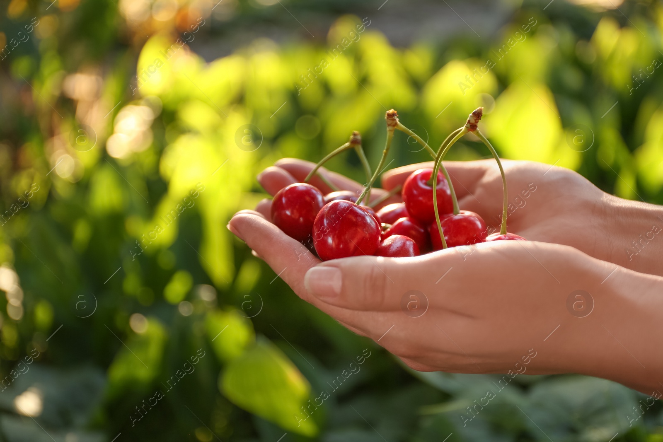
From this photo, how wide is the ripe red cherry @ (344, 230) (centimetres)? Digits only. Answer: 2.6
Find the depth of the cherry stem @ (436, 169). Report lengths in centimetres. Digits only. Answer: 29.1
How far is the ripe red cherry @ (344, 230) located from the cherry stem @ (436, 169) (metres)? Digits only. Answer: 0.044
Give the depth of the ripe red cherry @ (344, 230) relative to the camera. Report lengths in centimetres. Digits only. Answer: 28.2
